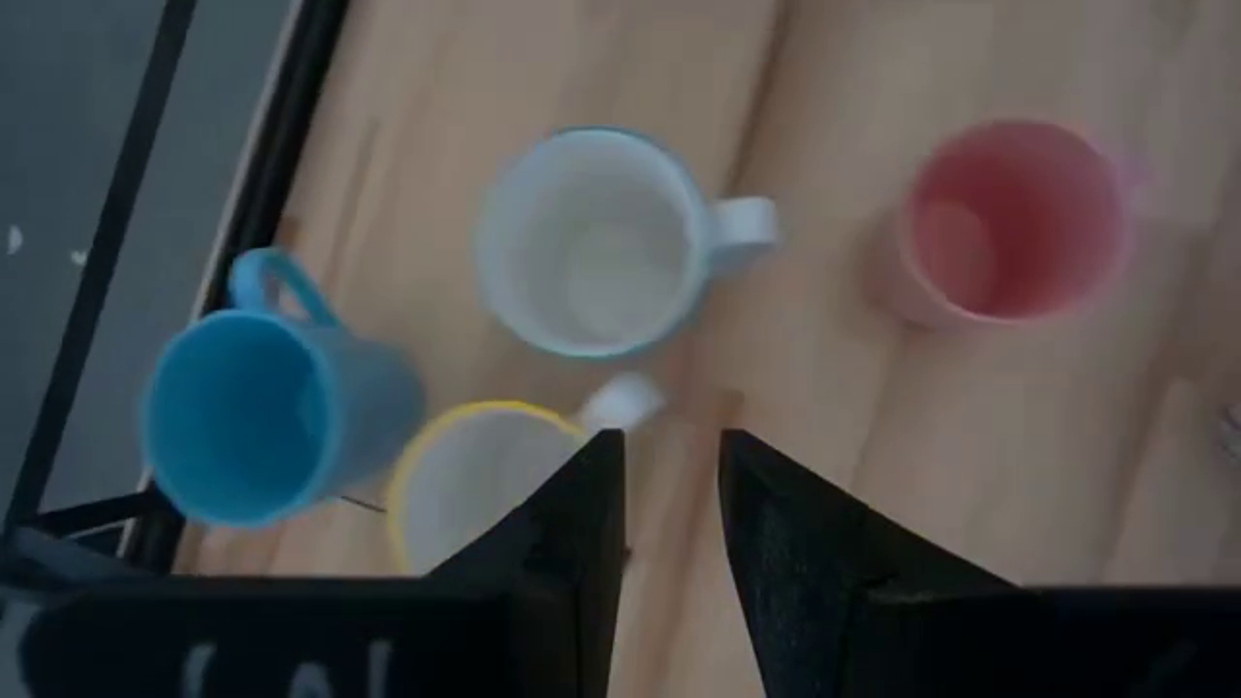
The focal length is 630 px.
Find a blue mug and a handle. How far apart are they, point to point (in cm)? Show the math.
Blue mug: at (282, 404), depth ≈ 31.2 cm
Handle: at (747, 223), depth ≈ 22.2 cm
Difference in the image plane ≈ 22.6 cm
Depth difference = 31.2 − 22.2 = 9.0 cm
Total distance = √(difference in the image plane² + depth difference²) = √(22.6² + 9.0²) = 24.3 cm
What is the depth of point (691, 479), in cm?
35.4
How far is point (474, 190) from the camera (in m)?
0.340
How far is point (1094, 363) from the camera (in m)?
0.329
